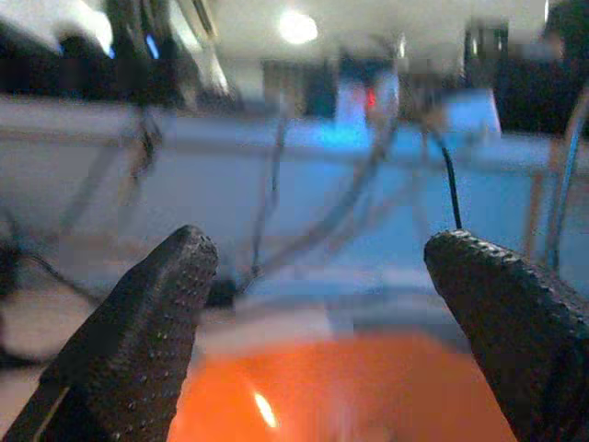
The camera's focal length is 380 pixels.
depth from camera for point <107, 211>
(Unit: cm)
roughly 46.3 centimeters
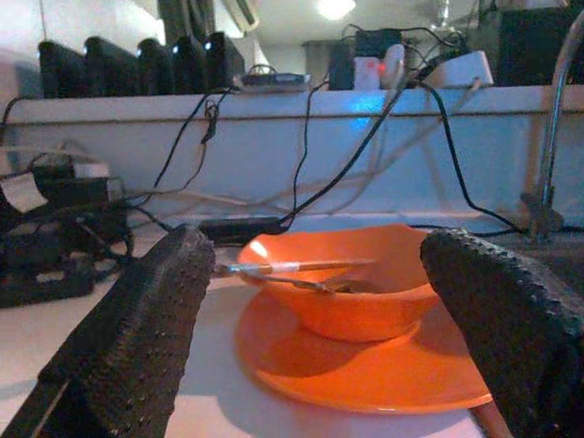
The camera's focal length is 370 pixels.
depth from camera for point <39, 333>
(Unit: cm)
roughly 31.2 centimeters
